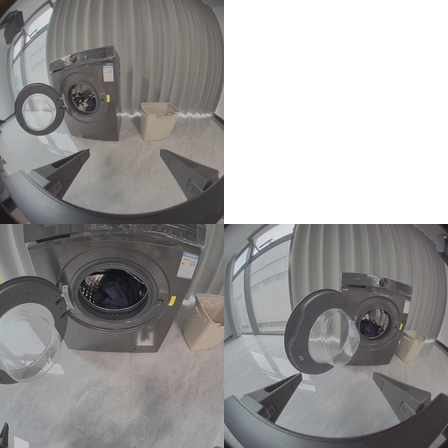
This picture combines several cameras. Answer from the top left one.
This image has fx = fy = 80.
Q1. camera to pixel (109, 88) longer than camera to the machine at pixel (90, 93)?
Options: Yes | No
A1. No

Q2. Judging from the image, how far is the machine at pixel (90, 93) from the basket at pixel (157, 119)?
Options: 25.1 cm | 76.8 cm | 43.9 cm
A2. 76.8 cm

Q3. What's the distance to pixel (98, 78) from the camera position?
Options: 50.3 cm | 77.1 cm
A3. 50.3 cm

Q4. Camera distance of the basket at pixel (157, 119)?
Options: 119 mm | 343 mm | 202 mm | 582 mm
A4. 582 mm

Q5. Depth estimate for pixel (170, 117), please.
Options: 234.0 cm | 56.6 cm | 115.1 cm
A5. 56.6 cm

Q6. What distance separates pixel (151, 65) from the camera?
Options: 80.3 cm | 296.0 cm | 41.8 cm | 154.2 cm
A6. 80.3 cm

